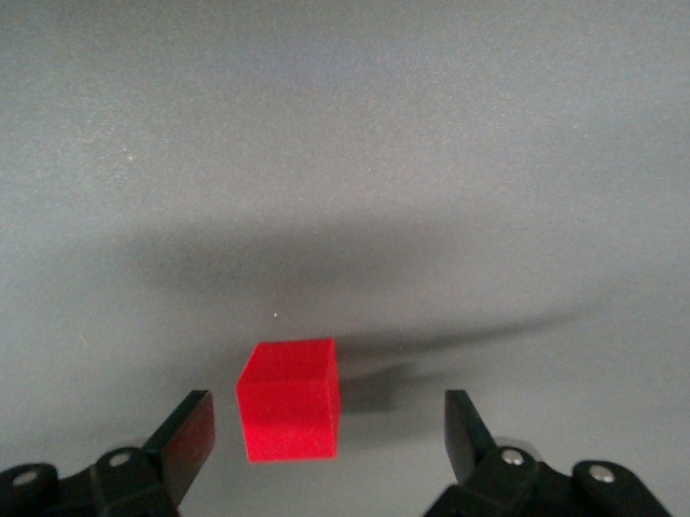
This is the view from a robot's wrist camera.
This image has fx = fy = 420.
Operator: Tell me which of point (612, 376) and point (425, 70) sits nearer to the lens.
Robot: point (425, 70)
Operator: I want to know how far the red cube at pixel (289, 401) is from the camera. (Unit: inches) Roughly is fine. Just the number.
Robot: 6
Operator: Can you estimate how far point (612, 376) is from the red cube at pixel (289, 401)? (Unit: inches) Roughly is fine. Just the number.
Robot: 6
Operator: What's the distance from my viewpoint to point (416, 231)? (Unit: inches) Roughly is fine. Just the number.
Robot: 7
Operator: How far is point (416, 231) from point (353, 250)? (Unit: inches) Roughly is fine. Just the number.
Robot: 1
Operator: Could you tell me how far apart point (455, 164) and point (149, 29) really are? (Unit: inches) Roughly is fine. Just the number.
Robot: 5
Operator: Answer this for the image: point (176, 443) closer to the camera than point (353, 250)?
Robot: yes
Operator: the depth at point (455, 164)? (Unit: inches) Roughly is fine. Just the number.
Robot: 6
